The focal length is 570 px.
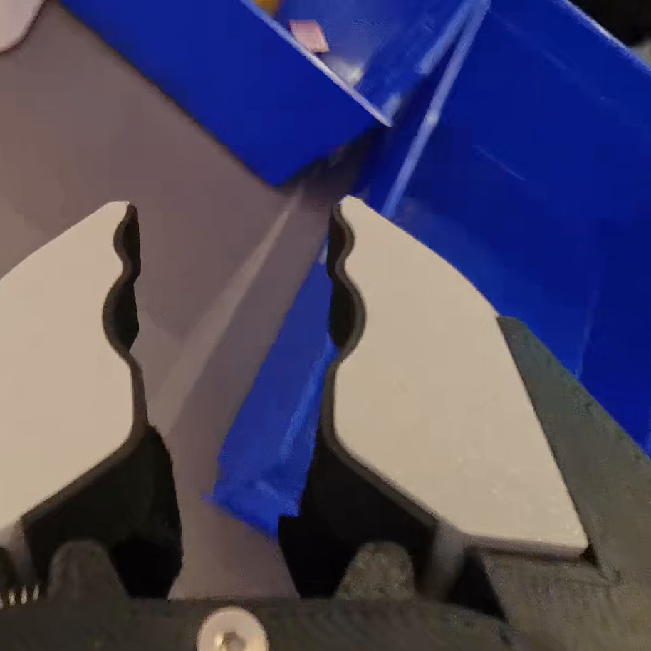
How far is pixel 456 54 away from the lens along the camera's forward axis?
26.8 cm

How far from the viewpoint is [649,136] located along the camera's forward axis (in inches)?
14.07

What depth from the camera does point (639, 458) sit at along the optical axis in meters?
0.079

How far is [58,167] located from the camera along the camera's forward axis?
260 millimetres

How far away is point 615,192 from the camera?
0.399 m

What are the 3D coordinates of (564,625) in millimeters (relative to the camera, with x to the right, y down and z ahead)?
(21, 27, 62)

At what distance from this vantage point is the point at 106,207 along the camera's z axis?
4.39 inches

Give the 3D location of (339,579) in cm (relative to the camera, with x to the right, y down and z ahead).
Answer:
(0.1, 10.9, 27.8)

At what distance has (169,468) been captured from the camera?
26.6 cm

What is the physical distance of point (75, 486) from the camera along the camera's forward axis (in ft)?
0.212

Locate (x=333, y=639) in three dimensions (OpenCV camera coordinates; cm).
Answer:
(0.0, 2.6, 5.4)

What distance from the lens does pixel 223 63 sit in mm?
242
